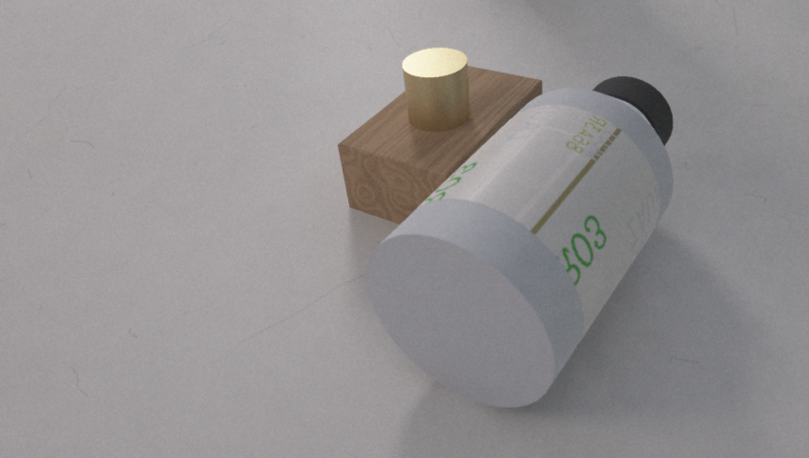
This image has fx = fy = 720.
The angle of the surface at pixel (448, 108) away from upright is 0°.
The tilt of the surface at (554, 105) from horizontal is 13°.
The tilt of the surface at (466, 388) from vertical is 0°.
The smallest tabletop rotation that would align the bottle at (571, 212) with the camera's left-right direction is 55°.
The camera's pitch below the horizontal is 38°.
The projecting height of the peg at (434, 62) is 2.1 cm.
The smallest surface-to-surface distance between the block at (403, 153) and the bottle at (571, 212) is 0.9 cm.
